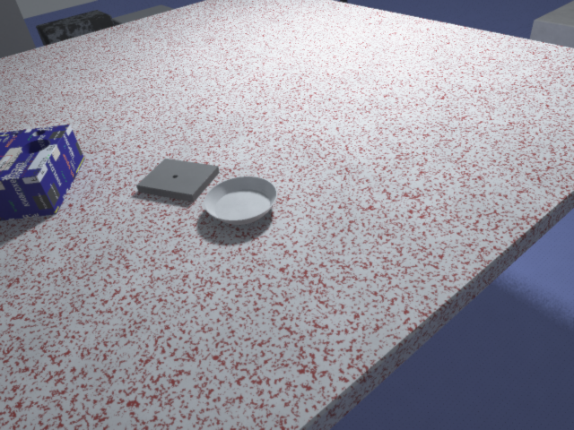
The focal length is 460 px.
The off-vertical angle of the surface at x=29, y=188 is 0 deg.
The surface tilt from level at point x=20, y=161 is 0 deg.
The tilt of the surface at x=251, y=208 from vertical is 90 deg.
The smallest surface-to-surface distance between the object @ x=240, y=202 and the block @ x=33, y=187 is 7 in.
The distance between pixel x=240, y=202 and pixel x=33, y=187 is 8 in.
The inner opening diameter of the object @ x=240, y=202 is 3 in.
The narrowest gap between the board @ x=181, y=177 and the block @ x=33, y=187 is 3 in.
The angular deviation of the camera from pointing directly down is 52 deg.
